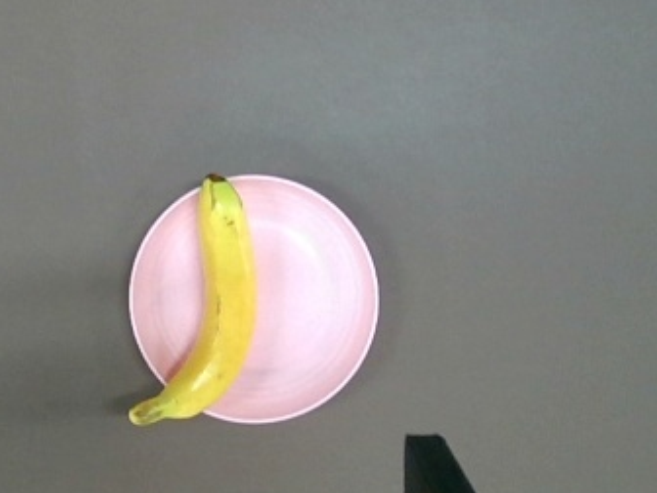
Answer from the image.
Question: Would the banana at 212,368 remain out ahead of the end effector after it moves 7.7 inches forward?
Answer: Yes.

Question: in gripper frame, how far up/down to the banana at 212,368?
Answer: 5.2 inches down.

